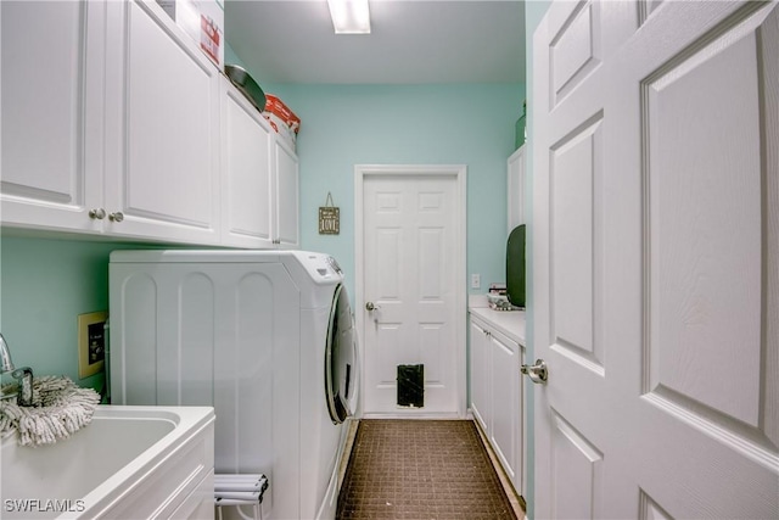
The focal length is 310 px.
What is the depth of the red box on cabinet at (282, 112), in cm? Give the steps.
Edges: (265, 99), (300, 126)
Physical size ≈ 31.4 cm
Size in pixels = √((300 - 265)² + (126 - 99)²) = 44 px
Distance from the camera = focal length × physical size / size in pixels = 310 × 31.4 / 44 = 221.2 cm
